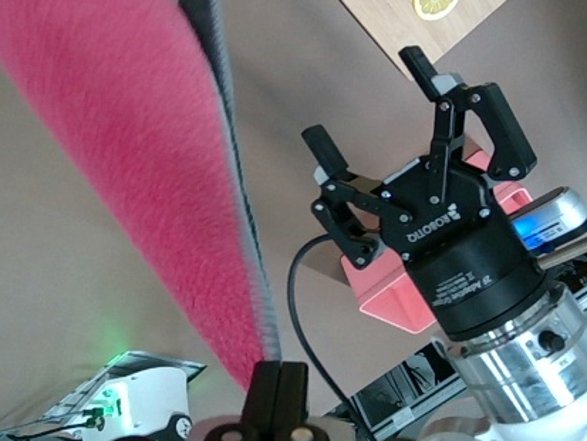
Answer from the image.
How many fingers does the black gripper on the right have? It has two fingers.
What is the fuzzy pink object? A cloth
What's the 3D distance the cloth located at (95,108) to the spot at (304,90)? 18.3 in
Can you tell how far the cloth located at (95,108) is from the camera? 7.9 in
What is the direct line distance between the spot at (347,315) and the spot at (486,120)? 33.8 in
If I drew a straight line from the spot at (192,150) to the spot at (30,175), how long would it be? 18.4 in
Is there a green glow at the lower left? Yes, there is a green glow at the lower left.
